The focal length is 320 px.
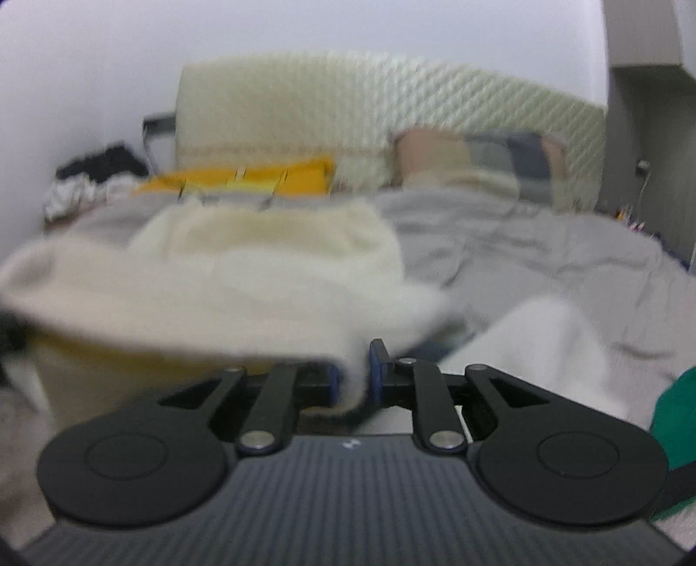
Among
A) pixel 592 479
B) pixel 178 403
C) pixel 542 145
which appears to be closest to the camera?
pixel 592 479

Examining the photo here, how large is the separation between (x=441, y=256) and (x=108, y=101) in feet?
4.719

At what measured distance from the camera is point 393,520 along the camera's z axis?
0.038 metres

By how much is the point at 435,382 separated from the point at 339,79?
119.4cm

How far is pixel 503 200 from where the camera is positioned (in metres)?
0.831

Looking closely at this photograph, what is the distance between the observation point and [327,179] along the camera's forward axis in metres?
1.076

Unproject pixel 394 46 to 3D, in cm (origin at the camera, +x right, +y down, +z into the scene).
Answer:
(14.9, -84.0, 98.9)

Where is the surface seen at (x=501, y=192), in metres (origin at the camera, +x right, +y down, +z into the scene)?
(0.470, -0.255, 0.941)

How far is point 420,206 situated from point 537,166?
57.7cm

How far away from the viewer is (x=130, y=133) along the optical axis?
1.020 metres

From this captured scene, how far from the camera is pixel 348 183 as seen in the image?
1.166 metres

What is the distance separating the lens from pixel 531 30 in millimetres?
920

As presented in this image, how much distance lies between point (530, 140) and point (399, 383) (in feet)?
3.934

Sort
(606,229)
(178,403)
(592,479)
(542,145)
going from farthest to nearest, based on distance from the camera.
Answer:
(542,145) → (606,229) → (178,403) → (592,479)

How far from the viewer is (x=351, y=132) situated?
1100mm

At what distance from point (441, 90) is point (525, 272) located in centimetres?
83.4

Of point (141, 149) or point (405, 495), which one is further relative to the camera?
point (141, 149)

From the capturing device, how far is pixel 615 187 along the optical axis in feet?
3.704

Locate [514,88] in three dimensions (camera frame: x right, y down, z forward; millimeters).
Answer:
(610, -704, 984)

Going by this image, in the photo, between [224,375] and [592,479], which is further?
[224,375]

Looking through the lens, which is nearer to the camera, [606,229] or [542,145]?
[606,229]

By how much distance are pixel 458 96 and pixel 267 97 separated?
27.66 inches

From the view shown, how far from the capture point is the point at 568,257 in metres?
0.593
